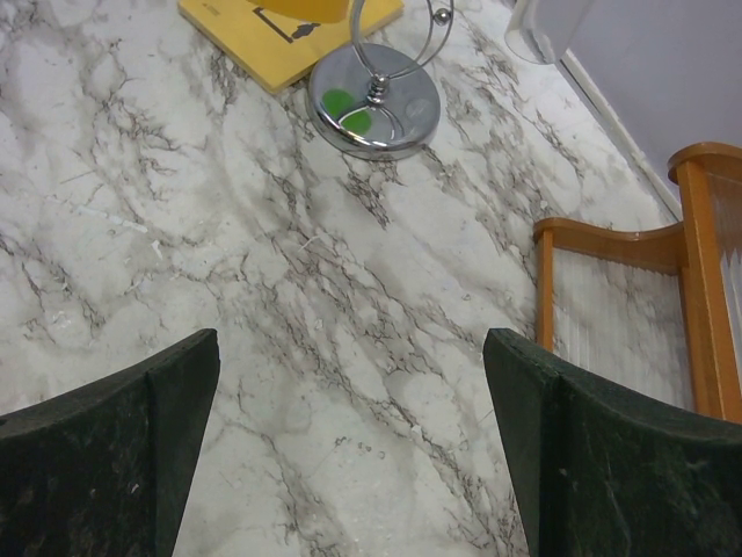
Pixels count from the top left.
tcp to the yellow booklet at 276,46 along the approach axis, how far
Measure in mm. 426 millimetres.
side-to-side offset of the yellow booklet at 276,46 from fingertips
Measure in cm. Left by 9.1 centimetres.
